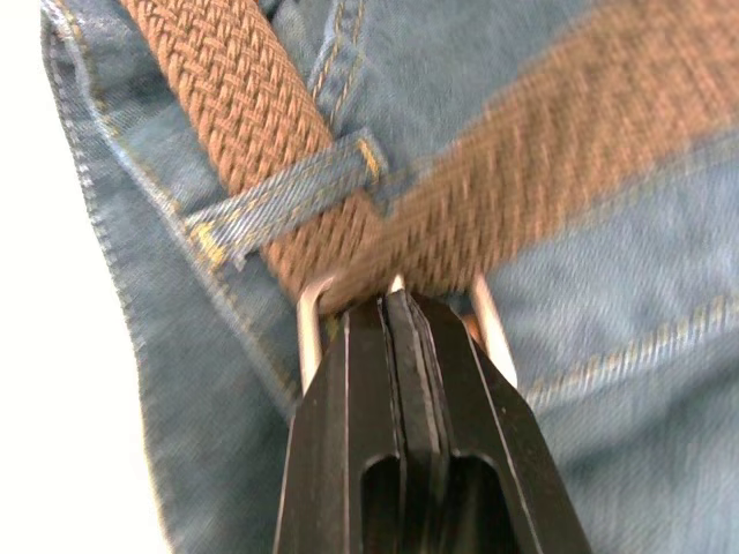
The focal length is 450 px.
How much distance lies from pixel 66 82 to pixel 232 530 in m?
0.135

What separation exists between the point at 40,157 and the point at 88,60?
0.033 metres

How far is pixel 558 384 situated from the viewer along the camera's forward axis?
0.089m

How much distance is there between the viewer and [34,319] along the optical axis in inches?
4.70

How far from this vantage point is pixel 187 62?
0.378ft

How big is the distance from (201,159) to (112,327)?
0.156 ft

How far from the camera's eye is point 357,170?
0.111 m

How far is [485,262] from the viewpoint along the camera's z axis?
87mm

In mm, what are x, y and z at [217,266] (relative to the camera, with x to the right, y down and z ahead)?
(-36, -2, 105)

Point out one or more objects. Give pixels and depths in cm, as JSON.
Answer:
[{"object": "buckle", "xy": [308, 326], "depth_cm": 8.9}]

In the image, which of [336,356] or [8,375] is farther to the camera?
[8,375]

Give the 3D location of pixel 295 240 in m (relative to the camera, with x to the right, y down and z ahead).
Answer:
(-0.018, -0.007, 0.104)

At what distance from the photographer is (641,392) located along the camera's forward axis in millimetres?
91

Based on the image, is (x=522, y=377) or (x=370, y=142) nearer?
(x=522, y=377)

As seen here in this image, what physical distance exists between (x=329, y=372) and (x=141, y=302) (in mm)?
68

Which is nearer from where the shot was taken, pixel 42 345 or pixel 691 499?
pixel 691 499

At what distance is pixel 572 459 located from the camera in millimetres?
89

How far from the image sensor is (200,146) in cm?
11.7
